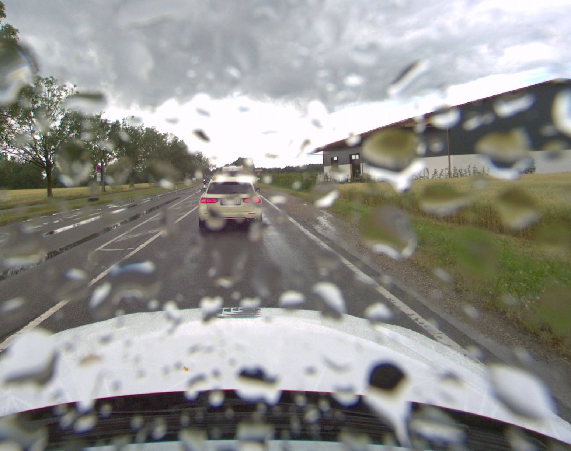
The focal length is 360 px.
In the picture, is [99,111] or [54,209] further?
[99,111]

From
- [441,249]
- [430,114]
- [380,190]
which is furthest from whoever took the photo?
[430,114]

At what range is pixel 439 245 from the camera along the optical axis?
728 cm

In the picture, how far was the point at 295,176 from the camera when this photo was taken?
46243 millimetres

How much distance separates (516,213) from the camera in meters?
10.3

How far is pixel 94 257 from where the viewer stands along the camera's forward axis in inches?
258

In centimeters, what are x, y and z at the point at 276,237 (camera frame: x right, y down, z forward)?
(-28, 26, 866)

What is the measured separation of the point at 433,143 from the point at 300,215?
120 ft

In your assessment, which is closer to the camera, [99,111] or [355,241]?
[355,241]

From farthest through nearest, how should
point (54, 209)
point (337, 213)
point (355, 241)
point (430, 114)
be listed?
point (430, 114), point (54, 209), point (337, 213), point (355, 241)

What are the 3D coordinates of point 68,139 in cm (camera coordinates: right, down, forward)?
(-1879, -715, 2758)

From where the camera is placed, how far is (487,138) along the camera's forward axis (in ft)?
138

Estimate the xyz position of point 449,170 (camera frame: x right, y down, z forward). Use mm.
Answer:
(17794, -6376, 42892)

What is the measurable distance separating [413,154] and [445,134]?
302 inches

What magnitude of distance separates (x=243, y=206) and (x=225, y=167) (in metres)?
30.4

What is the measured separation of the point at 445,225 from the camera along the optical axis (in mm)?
11695

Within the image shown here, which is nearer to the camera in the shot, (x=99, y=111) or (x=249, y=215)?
(x=249, y=215)

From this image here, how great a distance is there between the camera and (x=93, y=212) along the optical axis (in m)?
17.0

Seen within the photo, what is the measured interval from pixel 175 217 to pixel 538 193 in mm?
11648

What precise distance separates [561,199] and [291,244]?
24.1ft

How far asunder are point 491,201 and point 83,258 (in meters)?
10.9

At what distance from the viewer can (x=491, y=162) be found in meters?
42.4

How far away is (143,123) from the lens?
55809 mm
